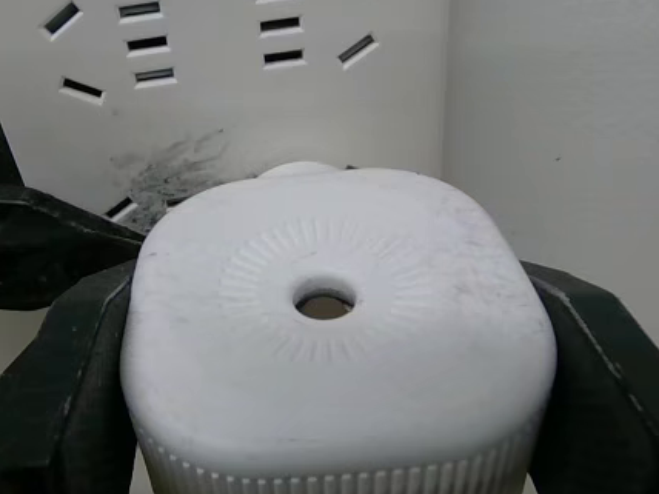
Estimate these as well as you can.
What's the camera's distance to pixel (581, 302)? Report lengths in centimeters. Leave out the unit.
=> 8.1
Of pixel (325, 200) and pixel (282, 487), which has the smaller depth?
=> pixel (282, 487)
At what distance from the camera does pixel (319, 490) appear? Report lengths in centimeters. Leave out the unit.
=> 6.7
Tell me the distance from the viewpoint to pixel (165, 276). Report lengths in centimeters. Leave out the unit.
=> 8.2
